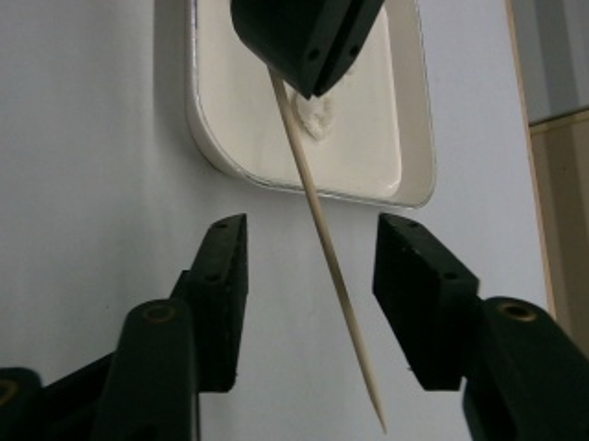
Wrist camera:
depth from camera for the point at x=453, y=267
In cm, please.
Approx. 7.1 centimetres.
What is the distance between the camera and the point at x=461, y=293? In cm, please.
Approx. 6.8 centimetres.
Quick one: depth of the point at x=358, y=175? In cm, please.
Approx. 20.2 centimetres.
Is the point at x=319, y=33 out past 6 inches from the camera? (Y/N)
N.
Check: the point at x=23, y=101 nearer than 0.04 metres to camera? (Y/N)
N.
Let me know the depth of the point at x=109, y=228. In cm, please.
Approx. 11.7 centimetres.
